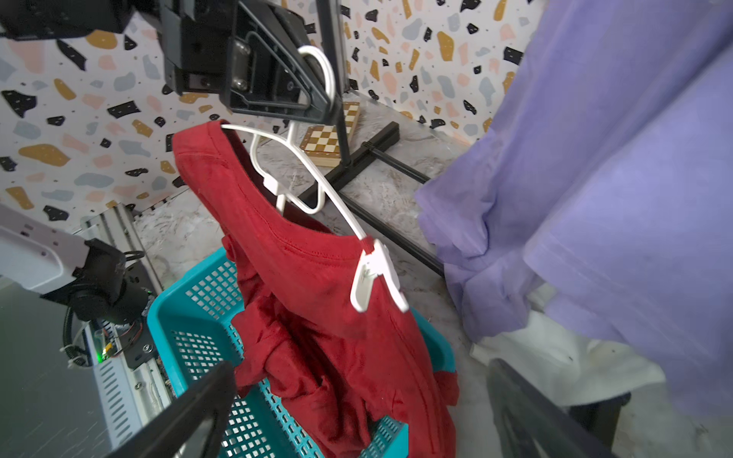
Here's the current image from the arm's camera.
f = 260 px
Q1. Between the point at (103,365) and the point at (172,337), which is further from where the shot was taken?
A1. point at (103,365)

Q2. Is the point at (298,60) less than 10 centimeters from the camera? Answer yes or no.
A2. No.

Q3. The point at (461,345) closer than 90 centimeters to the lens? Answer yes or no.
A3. Yes.

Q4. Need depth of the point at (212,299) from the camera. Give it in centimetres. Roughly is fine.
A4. 42

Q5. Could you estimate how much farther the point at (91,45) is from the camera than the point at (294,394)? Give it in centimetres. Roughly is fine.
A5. 17

